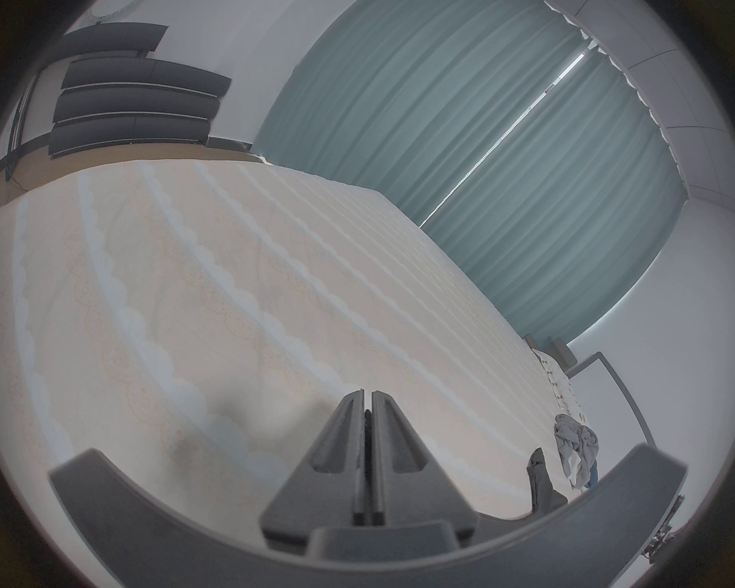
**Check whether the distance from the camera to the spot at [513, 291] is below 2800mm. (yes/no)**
yes

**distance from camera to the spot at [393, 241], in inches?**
Depth: 20.0in.

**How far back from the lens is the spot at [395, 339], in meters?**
The spot at [395, 339] sits about 0.229m away.

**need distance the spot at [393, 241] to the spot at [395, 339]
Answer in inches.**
13.5in or so.

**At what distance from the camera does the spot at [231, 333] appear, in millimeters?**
Roughly 117mm.

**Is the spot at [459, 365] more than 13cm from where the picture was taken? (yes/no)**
yes

